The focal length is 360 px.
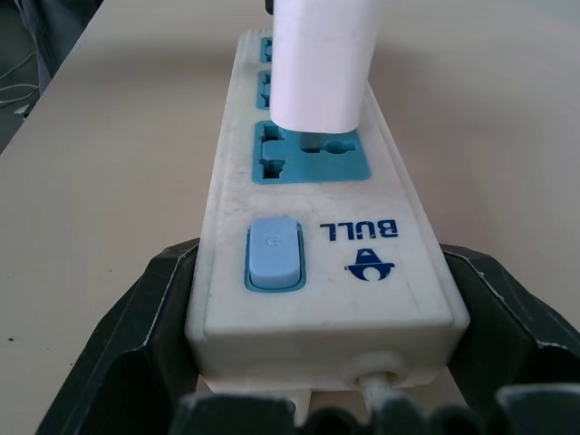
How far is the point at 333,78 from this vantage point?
83 millimetres

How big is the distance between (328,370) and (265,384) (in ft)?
0.05

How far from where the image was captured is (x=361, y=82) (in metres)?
0.08

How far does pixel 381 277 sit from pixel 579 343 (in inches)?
1.29

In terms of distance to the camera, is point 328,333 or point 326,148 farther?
point 326,148

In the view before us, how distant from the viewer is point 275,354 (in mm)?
70

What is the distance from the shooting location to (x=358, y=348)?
6.9 cm

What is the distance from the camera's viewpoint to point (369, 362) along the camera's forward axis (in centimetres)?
7.1

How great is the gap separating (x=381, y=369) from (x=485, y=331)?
0.02m

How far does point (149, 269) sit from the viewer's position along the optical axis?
73mm

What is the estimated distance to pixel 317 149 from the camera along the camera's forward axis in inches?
4.02

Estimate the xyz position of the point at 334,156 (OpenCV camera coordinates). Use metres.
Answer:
(0.014, -0.017, 0.099)

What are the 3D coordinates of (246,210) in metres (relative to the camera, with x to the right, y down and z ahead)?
(-0.009, -0.002, 0.087)

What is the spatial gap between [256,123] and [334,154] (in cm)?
2.9

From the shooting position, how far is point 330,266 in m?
0.07

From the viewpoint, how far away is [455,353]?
2.91 inches

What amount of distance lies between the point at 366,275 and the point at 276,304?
0.02m

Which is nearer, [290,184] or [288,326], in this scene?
[288,326]

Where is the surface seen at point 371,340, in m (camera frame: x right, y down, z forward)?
(0.016, 0.023, 0.068)

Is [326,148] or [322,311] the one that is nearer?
[322,311]

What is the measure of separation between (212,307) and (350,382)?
34mm
